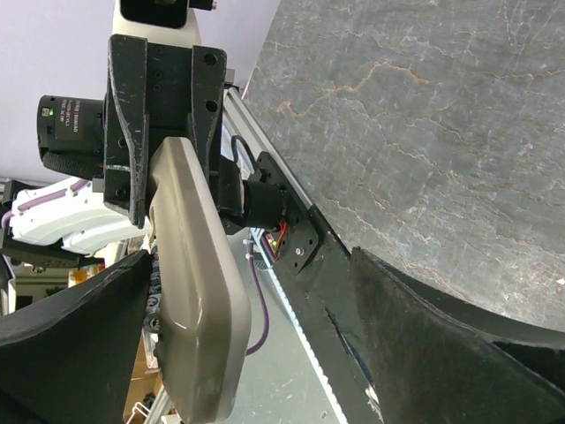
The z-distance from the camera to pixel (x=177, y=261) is 11.2 cm.
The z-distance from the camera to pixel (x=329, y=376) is 42.3 cm.
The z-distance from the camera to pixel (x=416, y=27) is 37.9 cm.
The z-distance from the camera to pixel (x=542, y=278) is 27.1 cm.
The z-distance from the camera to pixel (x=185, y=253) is 10.9 cm.
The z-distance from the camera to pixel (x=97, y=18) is 55.7 cm.
